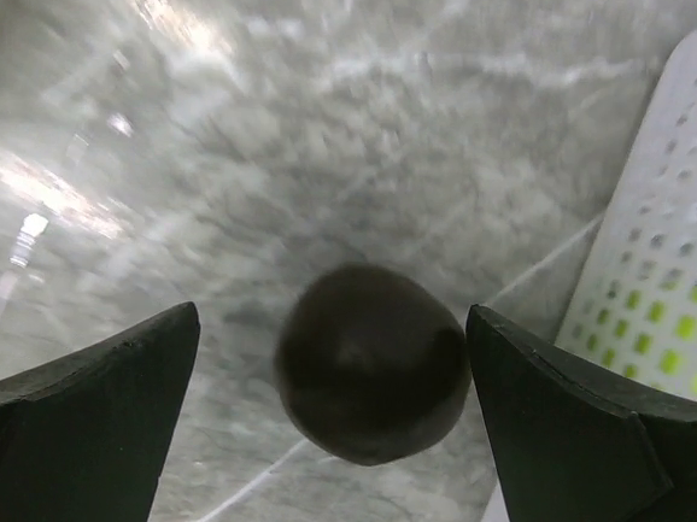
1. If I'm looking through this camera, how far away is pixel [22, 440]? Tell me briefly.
Pixel [22, 440] appears at a camera distance of 71 millimetres.
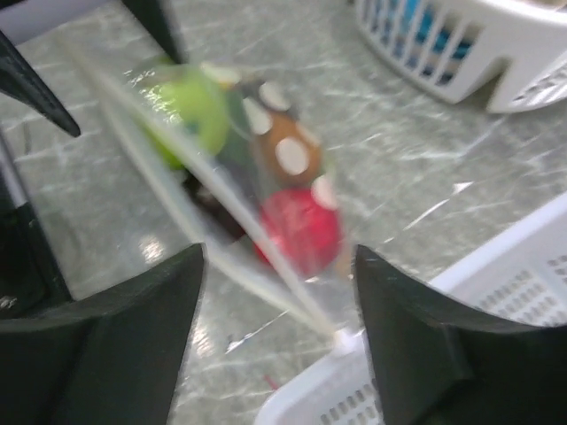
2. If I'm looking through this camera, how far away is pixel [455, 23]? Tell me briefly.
Pixel [455, 23] appears at a camera distance of 322 millimetres.
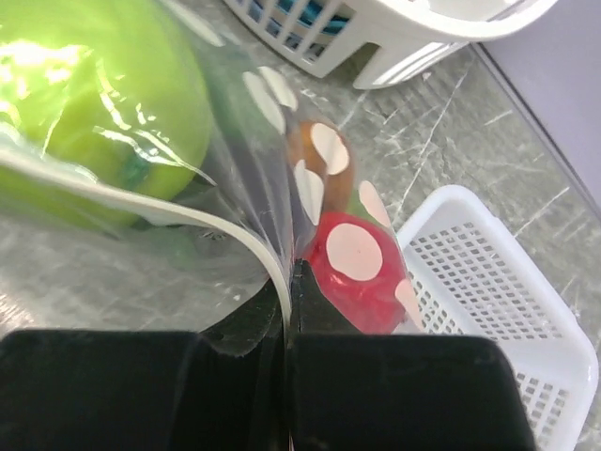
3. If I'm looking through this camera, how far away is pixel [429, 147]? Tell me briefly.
Pixel [429, 147] appears at a camera distance of 455 millimetres.
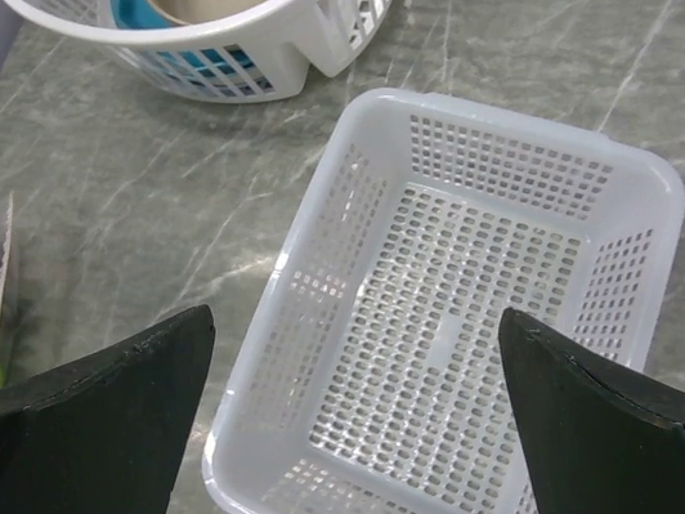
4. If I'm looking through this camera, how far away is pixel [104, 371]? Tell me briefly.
Pixel [104, 371] appears at a camera distance of 97 millimetres.
